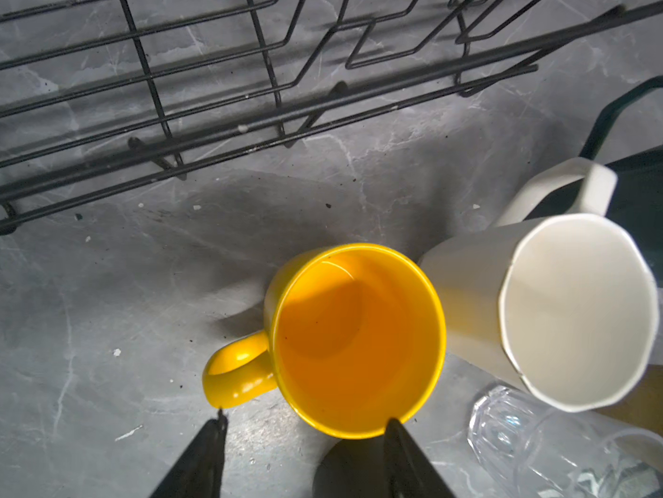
In this image, the depth of point (457, 395) is roughly 0.260 metres.
Checking point (78, 45) against point (585, 47), the farther from the camera turns out to be point (585, 47).
The distance from the camera to point (206, 436) is 0.077 metres.
Point (278, 52) lies at roughly 0.233 metres from the camera.
Point (232, 36) is at a depth of 0.225 metres.
The image puts point (249, 86) at a depth of 0.228 metres.
